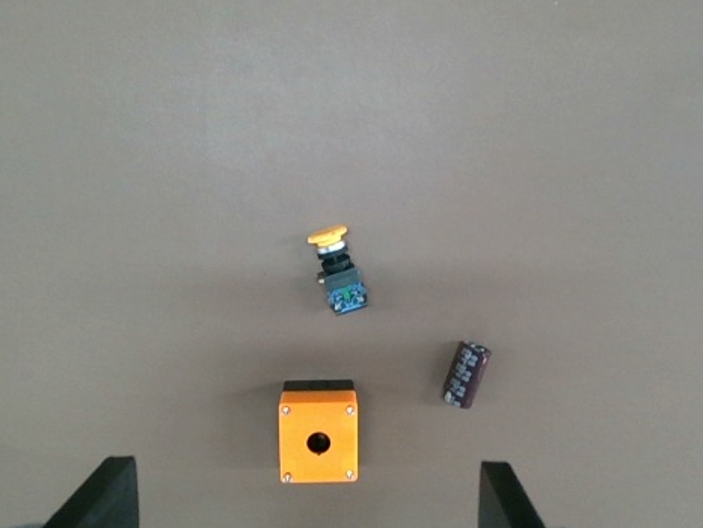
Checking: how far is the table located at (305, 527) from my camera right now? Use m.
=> approx. 0.618 m
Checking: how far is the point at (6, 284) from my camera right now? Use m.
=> approx. 0.564 m
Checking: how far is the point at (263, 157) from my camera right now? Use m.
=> approx. 0.556 m
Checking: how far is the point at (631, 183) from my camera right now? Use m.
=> approx. 0.575 m
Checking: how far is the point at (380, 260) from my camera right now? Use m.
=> approx. 0.577 m
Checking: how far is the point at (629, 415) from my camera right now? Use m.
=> approx. 0.614 m
